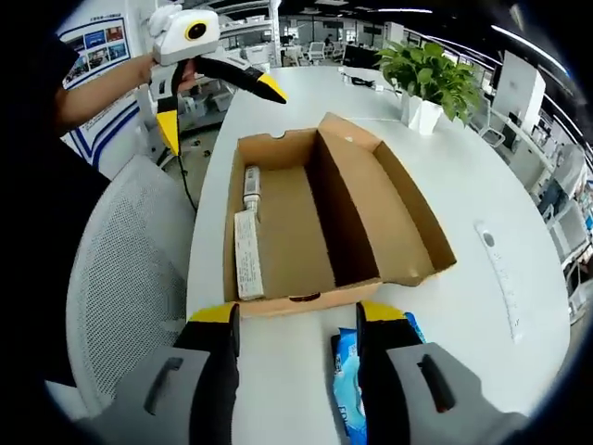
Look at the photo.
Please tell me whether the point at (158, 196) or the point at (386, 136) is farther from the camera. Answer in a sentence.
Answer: Of the two, the point at (158, 196) and the point at (386, 136), the farther is the point at (386, 136).
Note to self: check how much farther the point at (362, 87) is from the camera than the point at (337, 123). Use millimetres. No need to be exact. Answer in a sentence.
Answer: From the viewpoint, the point at (362, 87) is farther than the point at (337, 123) by approximately 477 millimeters.
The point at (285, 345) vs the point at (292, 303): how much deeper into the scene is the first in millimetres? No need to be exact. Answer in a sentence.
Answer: The point at (285, 345) sits deeper in the scene than the point at (292, 303), by 33 millimeters.
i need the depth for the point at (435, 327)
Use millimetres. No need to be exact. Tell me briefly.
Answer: The point at (435, 327) sits 202 millimeters from the camera.
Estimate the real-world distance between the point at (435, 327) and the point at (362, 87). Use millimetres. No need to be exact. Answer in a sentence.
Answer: The estimated distance from the point at (362, 87) to the point at (435, 327) is 1067 millimeters.
